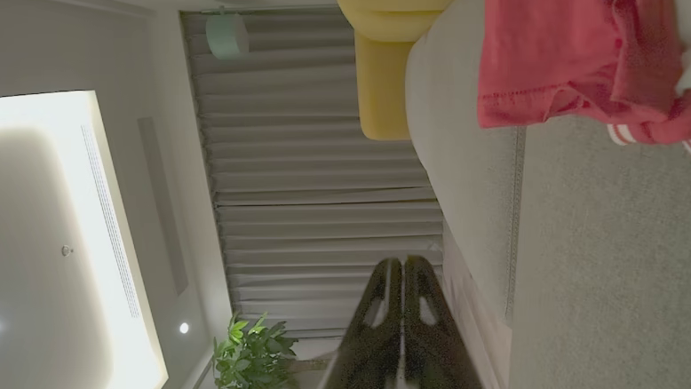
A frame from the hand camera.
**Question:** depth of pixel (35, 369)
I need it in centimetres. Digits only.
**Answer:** 259

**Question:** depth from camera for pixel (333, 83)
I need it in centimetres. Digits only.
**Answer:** 370

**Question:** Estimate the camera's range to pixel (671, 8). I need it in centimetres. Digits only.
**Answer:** 13

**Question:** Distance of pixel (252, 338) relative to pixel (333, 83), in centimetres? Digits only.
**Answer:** 217

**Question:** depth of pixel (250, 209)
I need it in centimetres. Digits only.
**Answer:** 403

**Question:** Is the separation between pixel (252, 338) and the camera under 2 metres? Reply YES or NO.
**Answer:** NO

